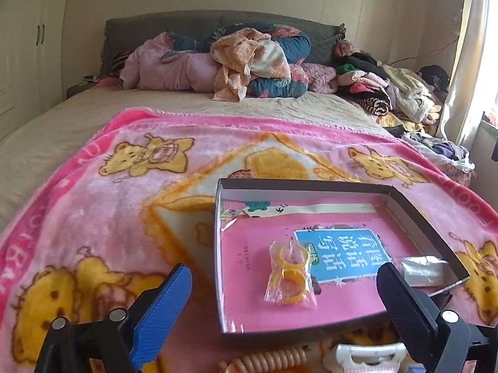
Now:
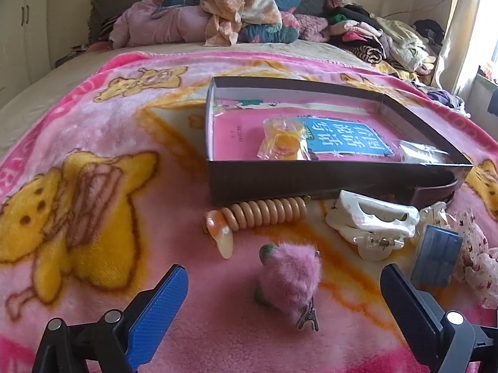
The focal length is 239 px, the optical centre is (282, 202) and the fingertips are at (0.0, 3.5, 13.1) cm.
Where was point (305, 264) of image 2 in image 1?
out of view
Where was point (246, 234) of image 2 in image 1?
out of view
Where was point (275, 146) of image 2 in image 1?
[281, 286]
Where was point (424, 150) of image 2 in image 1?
[424, 265]
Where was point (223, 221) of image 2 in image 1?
out of view
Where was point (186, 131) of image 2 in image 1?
[194, 248]
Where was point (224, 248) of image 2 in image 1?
out of view
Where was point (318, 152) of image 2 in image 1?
[322, 281]
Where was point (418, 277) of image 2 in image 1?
out of view
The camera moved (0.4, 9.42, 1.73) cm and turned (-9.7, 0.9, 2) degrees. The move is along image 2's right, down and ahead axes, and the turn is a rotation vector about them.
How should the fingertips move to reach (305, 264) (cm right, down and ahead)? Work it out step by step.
Match in image 1: out of view, so can't triangulate
Estimated depth ≈ 11.7 cm
Right of the camera = (x − centre x) × depth / focal length = (305 − 282) × 11.7 / 239 = 1.1 cm
Down from the camera = (y − centre y) × depth / focal length = (264 − 202) × 11.7 / 239 = 3.0 cm
Offset = (right, down, depth) − fingertips = (1.1, 3.0, 11.7) − (0.0, 3.5, 13.1) = (1.1, -0.5, -1.4) cm
Would closing now pinch that exact spot? yes
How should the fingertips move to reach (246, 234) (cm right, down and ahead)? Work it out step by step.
Match in image 1: out of view, so can't triangulate
Estimated depth ≈ 16.1 cm
Right of the camera = (x − centre x) × depth / focal length = (246 − 282) × 16.1 / 239 = -2.4 cm
Down from the camera = (y − centre y) × depth / focal length = (234 − 202) × 16.1 / 239 = 2.2 cm
Offset = (right, down, depth) − fingertips = (-2.4, 2.2, 16.1) − (0.0, 3.5, 13.1) = (-2.4, -1.3, 3.0) cm
Would closing now pinch that exact spot? no
